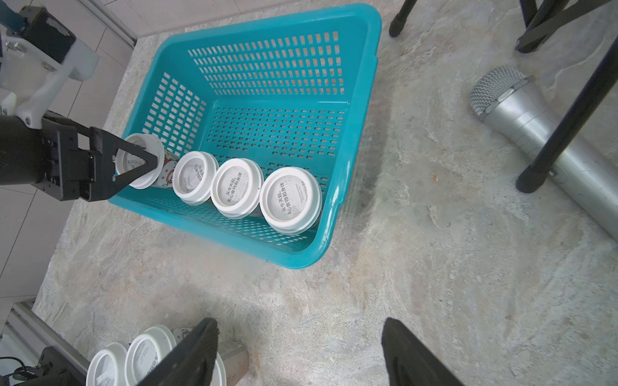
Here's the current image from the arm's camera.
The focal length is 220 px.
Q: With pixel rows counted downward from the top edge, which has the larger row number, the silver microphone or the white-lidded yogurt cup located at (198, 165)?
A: The white-lidded yogurt cup.
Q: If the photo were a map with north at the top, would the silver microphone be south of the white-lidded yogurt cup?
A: No.
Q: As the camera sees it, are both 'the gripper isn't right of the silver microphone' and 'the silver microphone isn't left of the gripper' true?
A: Yes.
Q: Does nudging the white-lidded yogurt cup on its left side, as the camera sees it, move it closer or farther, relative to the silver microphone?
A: Closer.
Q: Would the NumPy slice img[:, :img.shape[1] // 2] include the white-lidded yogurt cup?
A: Yes.
